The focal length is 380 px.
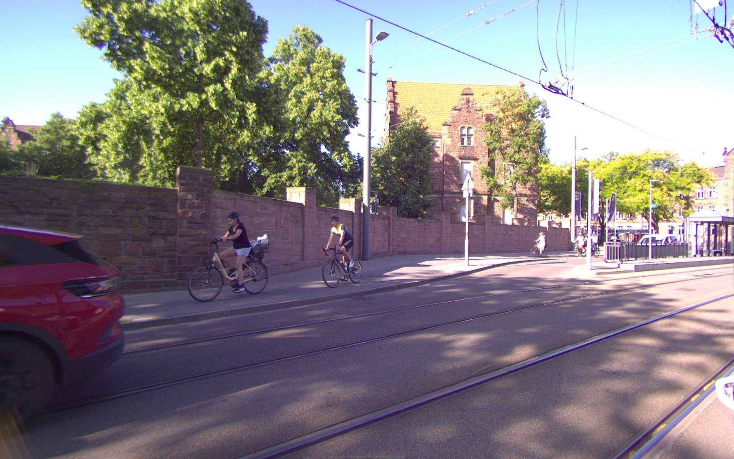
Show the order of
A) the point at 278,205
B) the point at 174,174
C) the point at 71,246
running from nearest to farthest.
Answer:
the point at 71,246 → the point at 174,174 → the point at 278,205

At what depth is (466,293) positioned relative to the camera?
9.56 meters

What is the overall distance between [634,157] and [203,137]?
52.0 metres

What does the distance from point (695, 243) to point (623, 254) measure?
39.1 feet

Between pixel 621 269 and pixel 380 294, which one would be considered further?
pixel 621 269

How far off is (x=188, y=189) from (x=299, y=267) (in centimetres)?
477

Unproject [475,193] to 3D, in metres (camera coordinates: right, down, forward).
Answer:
(12.28, -4.34, 43.56)

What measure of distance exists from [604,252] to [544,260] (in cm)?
289

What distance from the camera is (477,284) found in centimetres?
1101

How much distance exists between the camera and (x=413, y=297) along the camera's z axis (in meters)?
8.83

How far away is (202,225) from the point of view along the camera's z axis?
29.6 feet

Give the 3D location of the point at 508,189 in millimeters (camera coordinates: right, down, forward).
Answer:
(16347, -4824, 44396)

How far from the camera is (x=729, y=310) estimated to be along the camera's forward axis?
7.78 metres

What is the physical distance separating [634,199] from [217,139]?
48.5 meters

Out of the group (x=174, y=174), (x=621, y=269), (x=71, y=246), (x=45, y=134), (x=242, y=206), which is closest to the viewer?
(x=71, y=246)

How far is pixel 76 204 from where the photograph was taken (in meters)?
7.74

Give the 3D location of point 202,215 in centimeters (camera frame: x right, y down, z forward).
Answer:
(-401, -38, 900)

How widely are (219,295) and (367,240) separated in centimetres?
1123

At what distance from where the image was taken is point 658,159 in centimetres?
4990

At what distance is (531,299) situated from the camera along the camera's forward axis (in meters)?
8.76

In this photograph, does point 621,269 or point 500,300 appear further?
point 621,269

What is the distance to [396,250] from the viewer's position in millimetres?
21702

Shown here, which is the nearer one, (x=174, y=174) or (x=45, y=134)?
(x=174, y=174)
